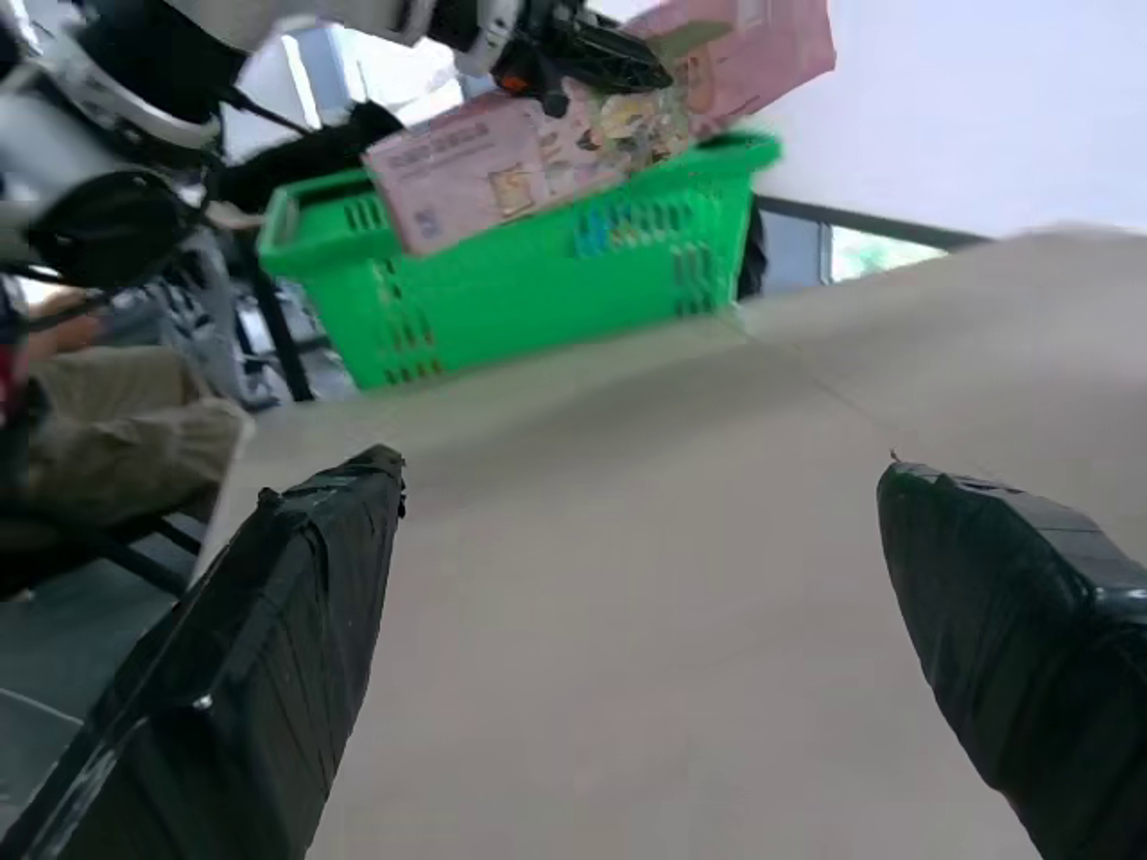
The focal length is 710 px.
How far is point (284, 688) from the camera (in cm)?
6.2
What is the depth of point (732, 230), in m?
0.556
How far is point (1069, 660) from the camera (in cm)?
6.3
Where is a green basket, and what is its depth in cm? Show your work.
Position in the image: (635, 255)
Edge pixels: (303, 285), (743, 243)
Span in the image = √((743 - 303)² + (285 - 243)²) = 442 px
True span ≈ 33.7 cm
Distance = focal length · true span / span in the image = 710 · 33.7 / 442 = 54.1 cm
